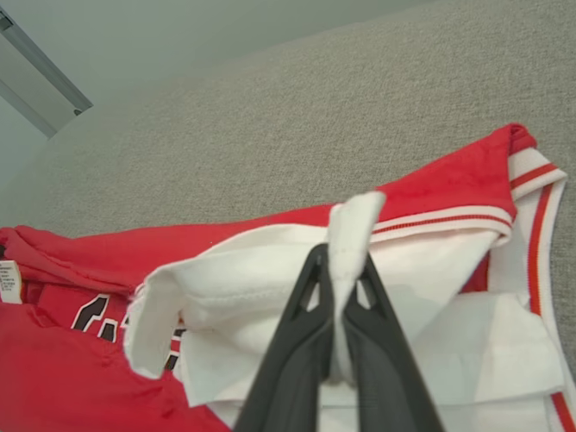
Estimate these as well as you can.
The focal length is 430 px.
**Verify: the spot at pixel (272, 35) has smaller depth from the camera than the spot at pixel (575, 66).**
no

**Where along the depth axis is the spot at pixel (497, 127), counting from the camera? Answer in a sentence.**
It's about 8.0 inches away.

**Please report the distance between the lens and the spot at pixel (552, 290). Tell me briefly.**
About 5.7 inches from the camera.

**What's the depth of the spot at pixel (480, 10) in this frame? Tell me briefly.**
11.4 inches, roughly.

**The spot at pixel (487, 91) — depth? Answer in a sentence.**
The spot at pixel (487, 91) sits about 8.8 inches away.

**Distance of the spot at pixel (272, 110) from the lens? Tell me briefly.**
Estimated at 13.0 inches.

